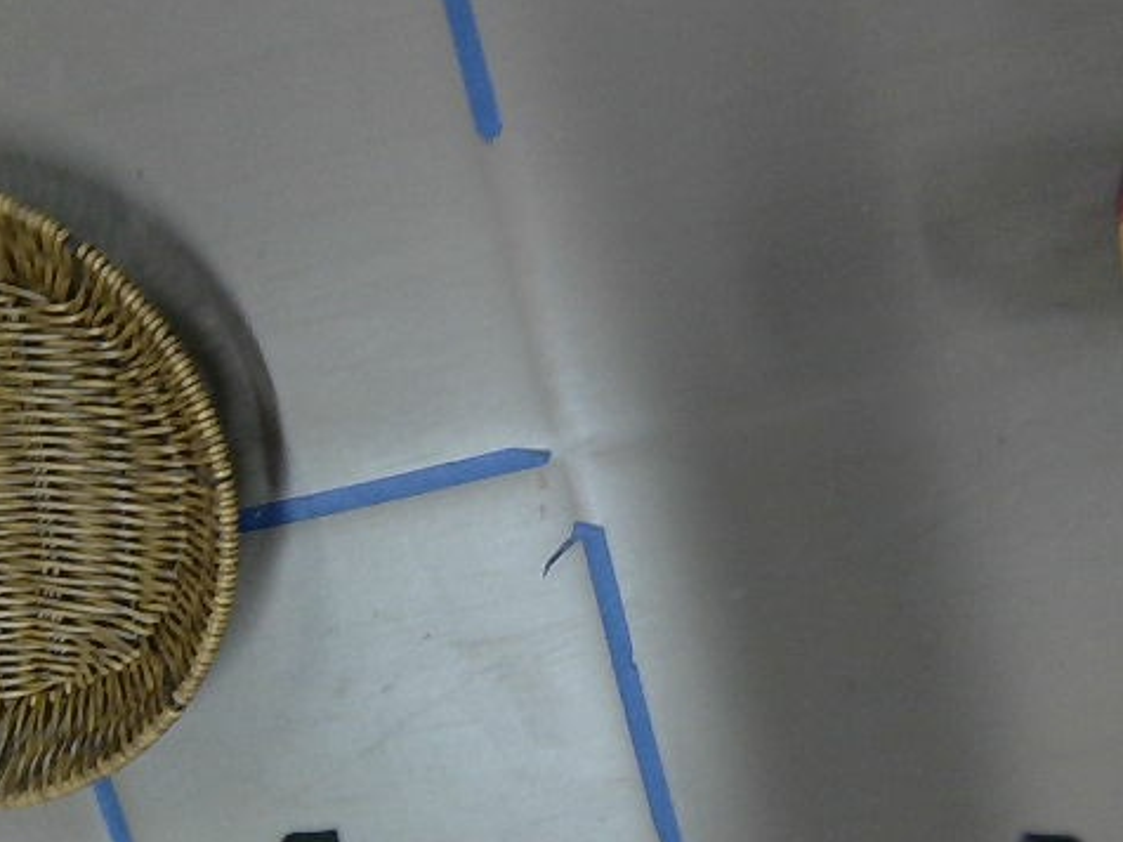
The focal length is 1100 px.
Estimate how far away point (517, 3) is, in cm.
38.8
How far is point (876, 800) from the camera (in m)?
0.452
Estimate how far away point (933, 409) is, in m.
0.413
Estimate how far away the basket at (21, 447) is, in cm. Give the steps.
Physical size: about 22.9 cm
Endpoints: (21, 206), (21, 803)
Size in the image = 803 - 206 = 597 px
Distance = focal length * physical size / size in the image = 1100 * 22.9 / 597 = 42.2 cm
